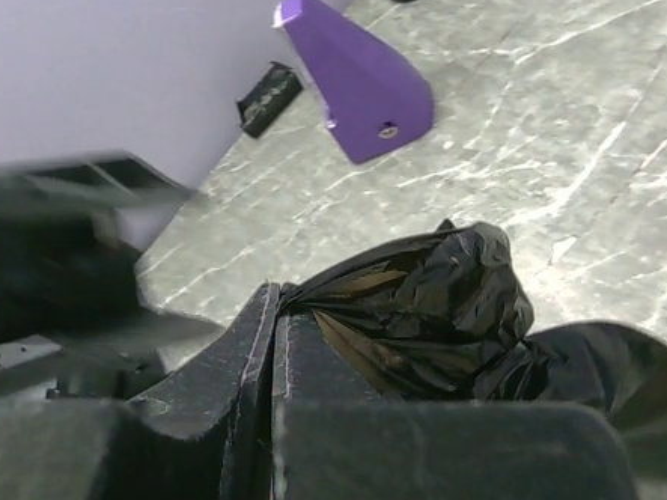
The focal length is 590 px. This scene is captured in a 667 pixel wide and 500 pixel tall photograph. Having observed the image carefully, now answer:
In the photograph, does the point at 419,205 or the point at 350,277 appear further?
the point at 419,205

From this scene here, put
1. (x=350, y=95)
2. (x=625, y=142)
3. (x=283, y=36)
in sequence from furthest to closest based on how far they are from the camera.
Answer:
(x=350, y=95) → (x=283, y=36) → (x=625, y=142)

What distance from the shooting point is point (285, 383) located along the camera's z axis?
8.5 centimetres

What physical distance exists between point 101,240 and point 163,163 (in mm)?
590

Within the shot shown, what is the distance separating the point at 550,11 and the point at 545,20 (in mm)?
11

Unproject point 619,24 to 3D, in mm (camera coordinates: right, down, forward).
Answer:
(274, -216, 567)

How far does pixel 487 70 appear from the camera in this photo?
0.64 metres

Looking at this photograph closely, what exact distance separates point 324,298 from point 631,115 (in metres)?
0.48

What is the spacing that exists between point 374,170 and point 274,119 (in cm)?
22.6

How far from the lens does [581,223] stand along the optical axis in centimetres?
51.4

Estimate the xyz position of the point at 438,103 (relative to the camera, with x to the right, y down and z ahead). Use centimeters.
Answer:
(11.8, -16.6, 66.7)

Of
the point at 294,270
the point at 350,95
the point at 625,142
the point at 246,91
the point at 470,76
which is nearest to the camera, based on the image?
the point at 625,142

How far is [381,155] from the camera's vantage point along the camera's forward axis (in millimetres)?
688

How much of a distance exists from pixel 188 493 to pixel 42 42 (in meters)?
0.80

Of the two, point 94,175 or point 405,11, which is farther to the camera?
point 405,11

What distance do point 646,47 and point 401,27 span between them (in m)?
0.31

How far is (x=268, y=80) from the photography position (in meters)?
0.84

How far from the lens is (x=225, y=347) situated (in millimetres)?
99

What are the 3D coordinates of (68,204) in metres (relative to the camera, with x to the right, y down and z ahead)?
(-0.123, -0.021, 0.268)

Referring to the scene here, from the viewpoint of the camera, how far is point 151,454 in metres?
0.04

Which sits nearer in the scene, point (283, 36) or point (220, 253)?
point (283, 36)

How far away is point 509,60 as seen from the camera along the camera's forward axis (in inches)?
24.80

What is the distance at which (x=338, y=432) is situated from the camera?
0.108ft
